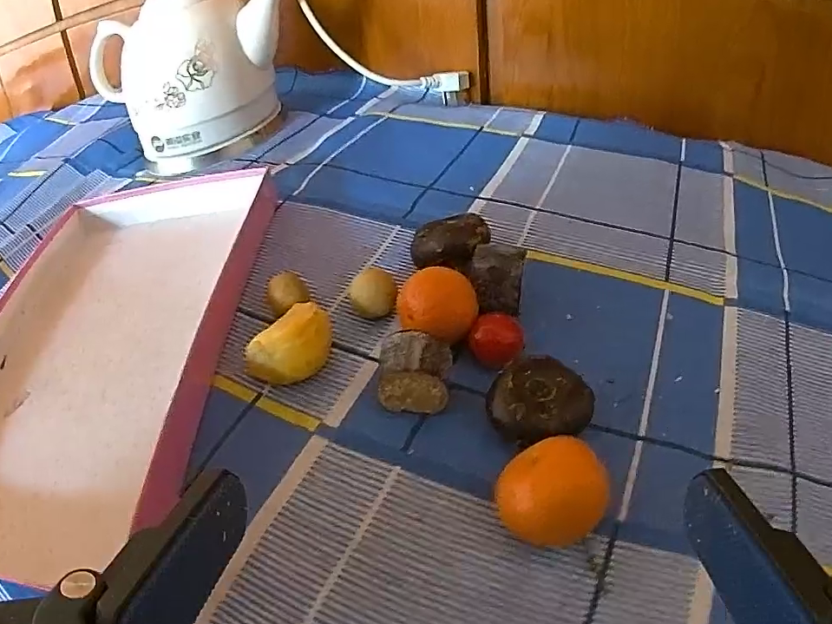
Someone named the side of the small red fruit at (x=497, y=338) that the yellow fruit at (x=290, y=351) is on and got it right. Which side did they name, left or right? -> left
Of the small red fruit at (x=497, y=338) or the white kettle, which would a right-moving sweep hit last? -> the small red fruit
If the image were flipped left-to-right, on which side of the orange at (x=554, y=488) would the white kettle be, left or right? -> right
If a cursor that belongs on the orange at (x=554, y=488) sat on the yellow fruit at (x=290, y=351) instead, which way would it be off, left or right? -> left
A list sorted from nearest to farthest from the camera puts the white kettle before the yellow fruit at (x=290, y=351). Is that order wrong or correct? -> wrong
